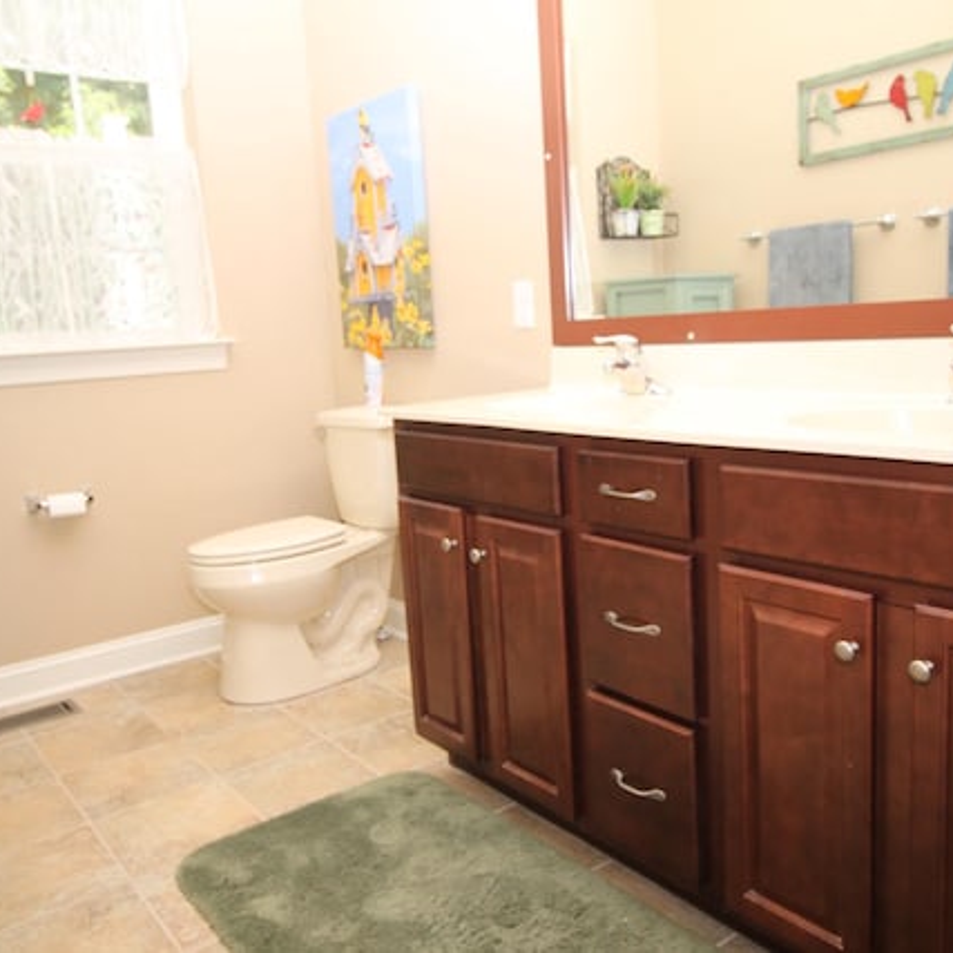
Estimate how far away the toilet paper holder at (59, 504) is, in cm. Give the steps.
Opposite edges: (26, 508), (94, 500)
Actual size ≈ 20.0 cm
Size in pixels = √((94 - 26)² + (508 - 500)²) = 68 px
Focal length ≈ 970 px
Distance from the camera = focal length · actual size / size in pixels = 970 · 20.0 / 68 = 285.3 cm
